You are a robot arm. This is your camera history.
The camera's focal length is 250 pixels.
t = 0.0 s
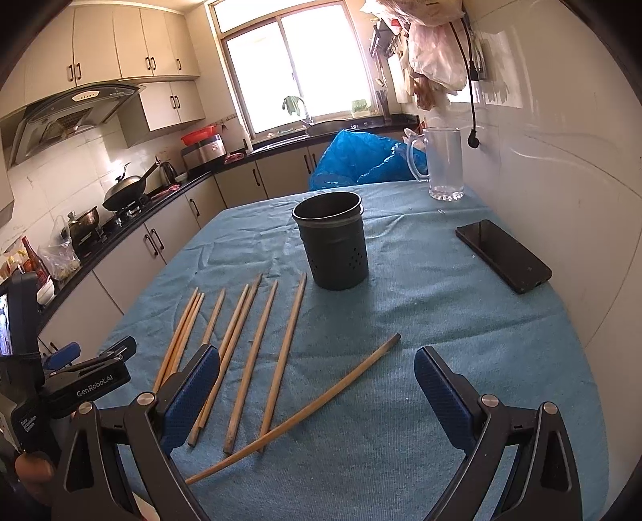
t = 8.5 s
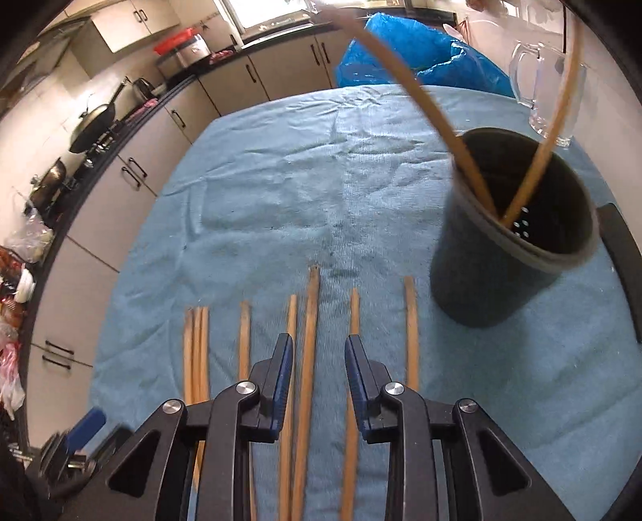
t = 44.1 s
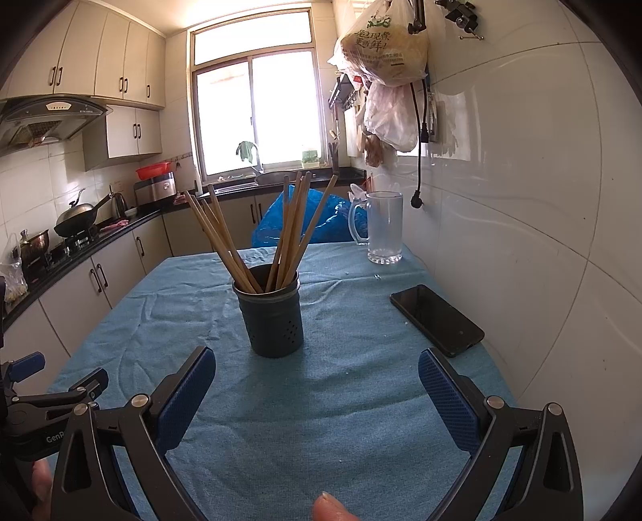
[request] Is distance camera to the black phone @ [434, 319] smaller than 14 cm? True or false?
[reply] false
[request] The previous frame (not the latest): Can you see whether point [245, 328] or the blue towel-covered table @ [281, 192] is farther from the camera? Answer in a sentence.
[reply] Between point [245, 328] and the blue towel-covered table @ [281, 192], the more distant from the lens is the blue towel-covered table @ [281, 192].
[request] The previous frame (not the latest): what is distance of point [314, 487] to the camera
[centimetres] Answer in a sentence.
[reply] Point [314, 487] has a depth from the camera of 11.8 cm.
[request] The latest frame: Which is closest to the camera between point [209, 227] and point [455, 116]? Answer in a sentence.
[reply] When point [209, 227] and point [455, 116] are compared by distance to the camera, the closer is point [209, 227].
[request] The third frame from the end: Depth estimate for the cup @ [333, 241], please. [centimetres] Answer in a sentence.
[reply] From the lens, the cup @ [333, 241] is about 26.2 cm away.
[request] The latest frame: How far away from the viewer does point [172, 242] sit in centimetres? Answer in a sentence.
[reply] The range from the camera to point [172, 242] is 158.8 cm.
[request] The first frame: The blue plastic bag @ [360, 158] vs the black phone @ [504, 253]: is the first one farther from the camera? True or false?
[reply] true
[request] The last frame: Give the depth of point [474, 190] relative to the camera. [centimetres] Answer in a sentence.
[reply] The depth of point [474, 190] is 42.1 cm.
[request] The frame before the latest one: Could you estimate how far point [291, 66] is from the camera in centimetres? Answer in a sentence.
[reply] Point [291, 66] is at a depth of 93.2 cm.
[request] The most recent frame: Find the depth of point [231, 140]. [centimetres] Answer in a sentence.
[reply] Point [231, 140] appears at a camera distance of 184.5 cm.
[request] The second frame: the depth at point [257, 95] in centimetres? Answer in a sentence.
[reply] The distance between the lens and point [257, 95] is 111.2 cm.
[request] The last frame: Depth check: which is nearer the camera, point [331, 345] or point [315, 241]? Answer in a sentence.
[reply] Of point [331, 345] and point [315, 241], the shallower in depth is point [331, 345].
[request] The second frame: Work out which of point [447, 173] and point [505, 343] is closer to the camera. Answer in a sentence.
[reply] Between point [447, 173] and point [505, 343], the one that comes first in depth is point [505, 343].
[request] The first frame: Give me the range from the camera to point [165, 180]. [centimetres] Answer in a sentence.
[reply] The scene depth at point [165, 180] is 160.6 cm.
